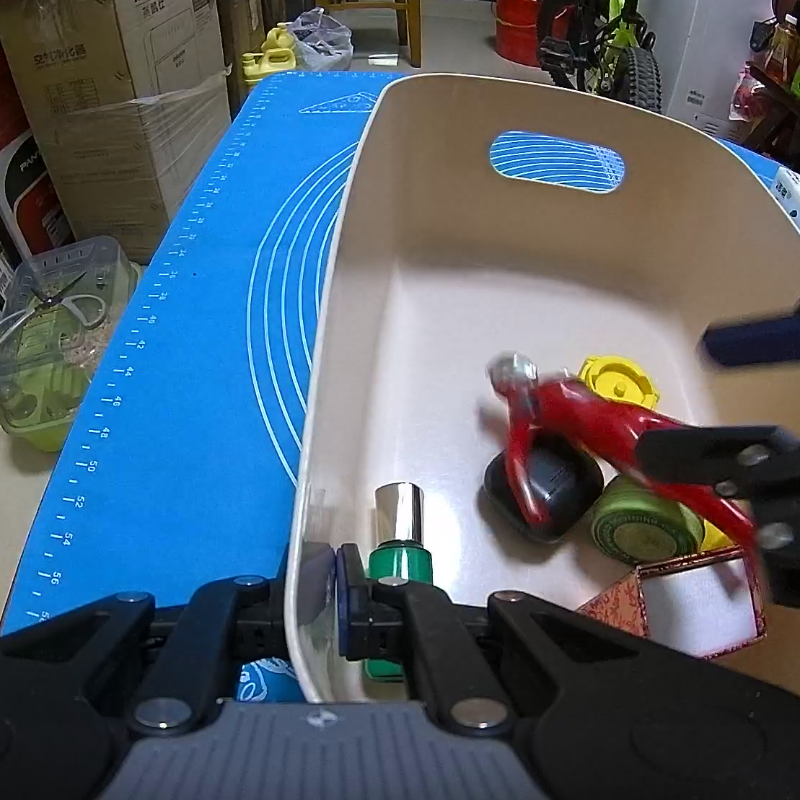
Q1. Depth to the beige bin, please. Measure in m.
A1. 0.310 meters.

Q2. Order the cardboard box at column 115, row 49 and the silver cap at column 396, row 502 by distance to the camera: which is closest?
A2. The silver cap.

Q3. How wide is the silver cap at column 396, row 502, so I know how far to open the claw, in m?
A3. 0.018 meters.

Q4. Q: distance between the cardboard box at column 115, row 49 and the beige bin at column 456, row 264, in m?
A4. 0.713 meters.

